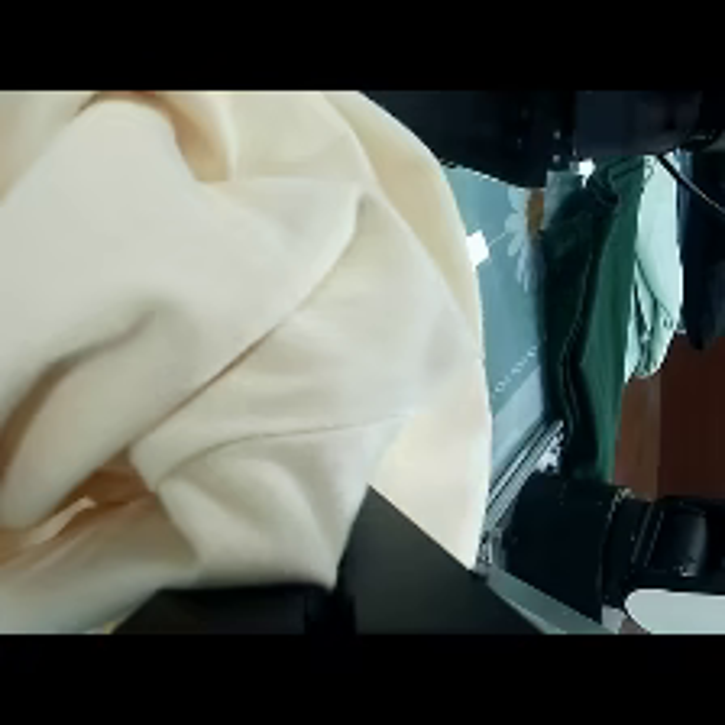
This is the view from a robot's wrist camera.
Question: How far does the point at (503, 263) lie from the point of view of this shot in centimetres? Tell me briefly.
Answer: 57.6 cm from the camera.

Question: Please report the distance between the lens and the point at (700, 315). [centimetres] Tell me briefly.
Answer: Close to 118.9 cm.

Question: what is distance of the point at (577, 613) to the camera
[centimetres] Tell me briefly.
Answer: That's 53.0 cm.

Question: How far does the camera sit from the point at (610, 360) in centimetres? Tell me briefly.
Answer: 77.0 cm.

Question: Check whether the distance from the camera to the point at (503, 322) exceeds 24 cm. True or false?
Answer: true

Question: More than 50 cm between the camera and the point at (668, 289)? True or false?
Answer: true

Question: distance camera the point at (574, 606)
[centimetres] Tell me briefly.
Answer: Roughly 56.1 cm.

